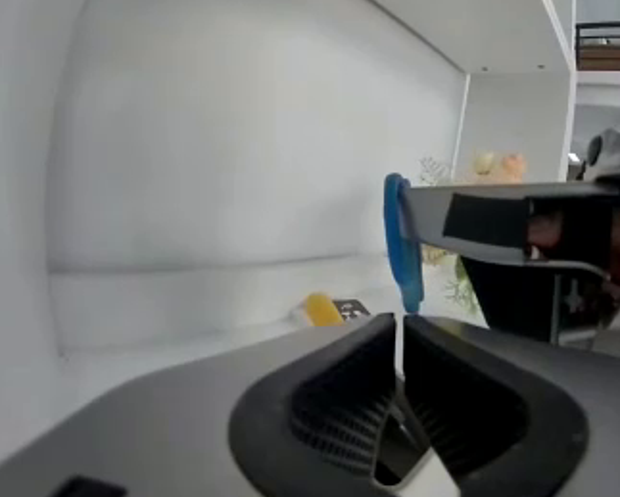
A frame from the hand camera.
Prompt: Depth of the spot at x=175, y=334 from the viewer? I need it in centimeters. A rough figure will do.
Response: Around 36 cm.

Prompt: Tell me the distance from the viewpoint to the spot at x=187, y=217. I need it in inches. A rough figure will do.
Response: Around 14 in.

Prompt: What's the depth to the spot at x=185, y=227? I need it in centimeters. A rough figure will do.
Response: Around 35 cm.

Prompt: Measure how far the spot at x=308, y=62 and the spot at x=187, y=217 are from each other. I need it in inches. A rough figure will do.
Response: Around 10 in.

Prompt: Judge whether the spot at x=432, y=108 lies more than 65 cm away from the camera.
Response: No.

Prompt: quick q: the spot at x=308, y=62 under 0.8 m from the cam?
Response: Yes.

